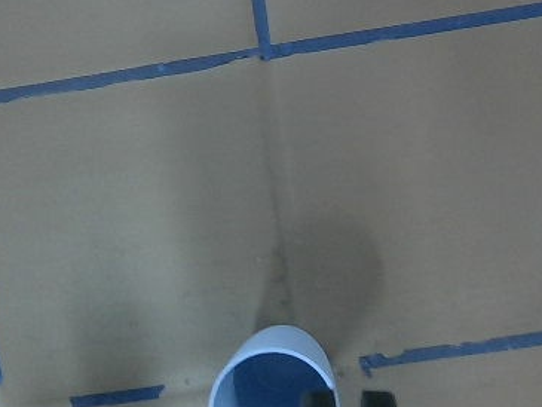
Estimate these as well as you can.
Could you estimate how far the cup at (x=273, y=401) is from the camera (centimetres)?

Maybe 50.6 centimetres.

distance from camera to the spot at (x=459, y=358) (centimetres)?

Roughly 50.7 centimetres.

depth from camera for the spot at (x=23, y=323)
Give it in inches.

Its depth is about 21.1 inches.

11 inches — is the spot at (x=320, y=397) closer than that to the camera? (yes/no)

Yes

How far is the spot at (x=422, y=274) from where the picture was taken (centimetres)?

The camera is 50.5 centimetres from the spot at (x=422, y=274).

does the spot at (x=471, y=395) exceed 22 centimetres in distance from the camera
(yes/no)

Yes

